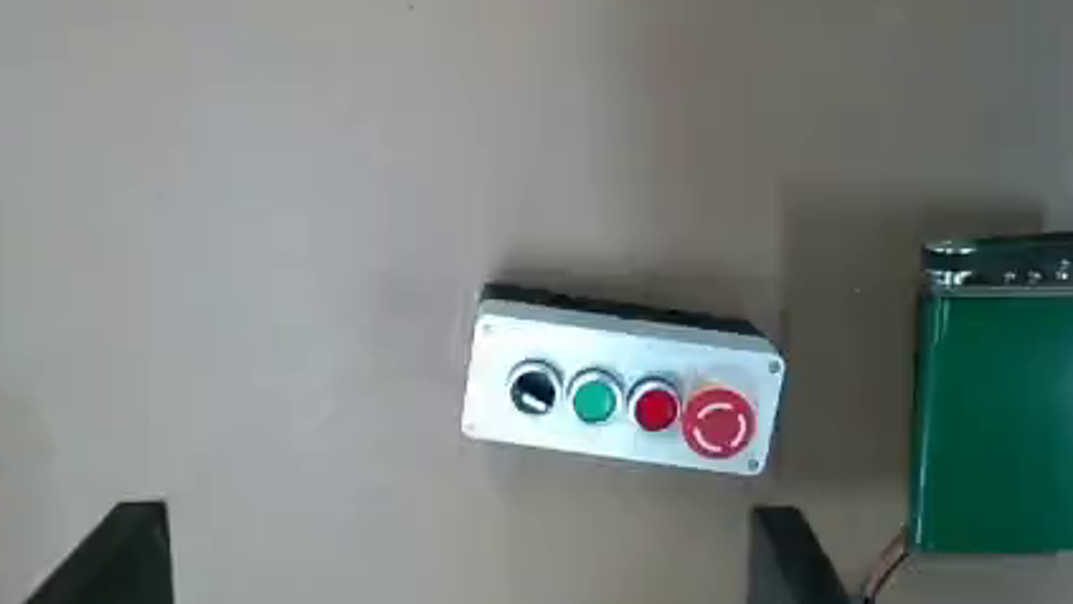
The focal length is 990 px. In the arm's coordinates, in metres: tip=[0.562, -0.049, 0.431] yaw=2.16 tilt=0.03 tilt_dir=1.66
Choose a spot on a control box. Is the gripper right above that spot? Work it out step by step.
Control box: pixel (670, 389)
Going straight down, the gripper lands at: (497, 183)
Gap right in the image ≈ 0.094 m
Gap up in the image ≈ -0.102 m
Image right, in the arm's axes = (cos(yaw), sin(yaw)) = (cos(2.16), sin(2.16)) = (-0.556, 0.831)
Image up, in the arm's axes = (-sin(yaw), cos(yaw)) = (-0.831, -0.556)
Move = gap right * image right + gap up * image up = 0.094 * (-0.556, 0.831) + (-0.102) * (-0.831, -0.556) = (0.032, 0.135) m
Goal = tip + move = (0.562, -0.049) + (0.032, 0.135) = (0.594, 0.086) m
Distance to move = sqrt(0.032^2 + 0.135^2) = 0.139 m
Lined up (within 0.02 m)? 0.139 >= 0.02, so no
